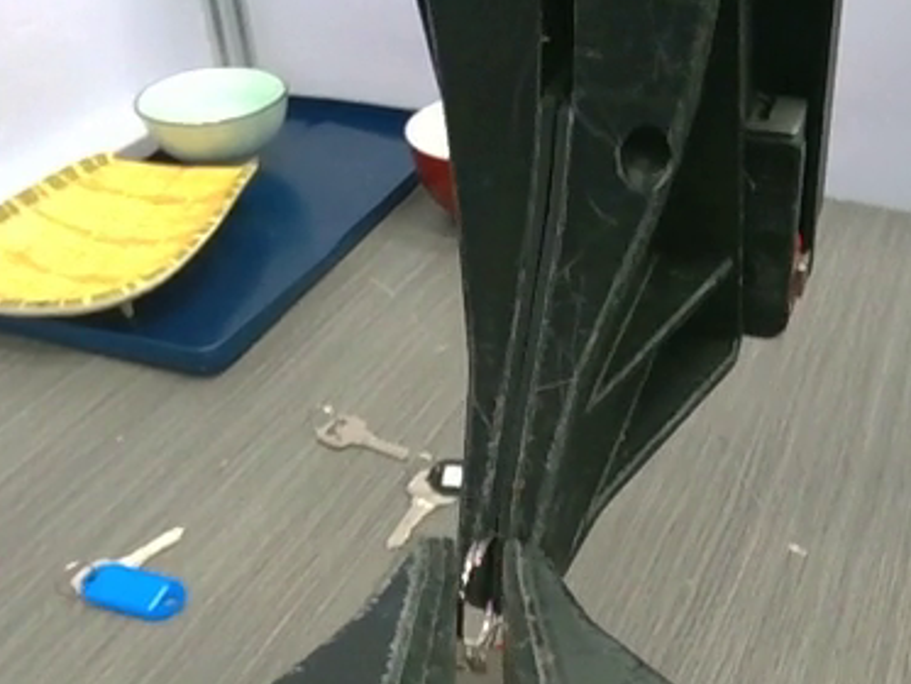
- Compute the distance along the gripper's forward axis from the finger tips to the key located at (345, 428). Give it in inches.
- 10 in ahead.
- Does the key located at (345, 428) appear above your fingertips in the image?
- Yes.
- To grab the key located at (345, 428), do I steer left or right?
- Pretty sure it's left.
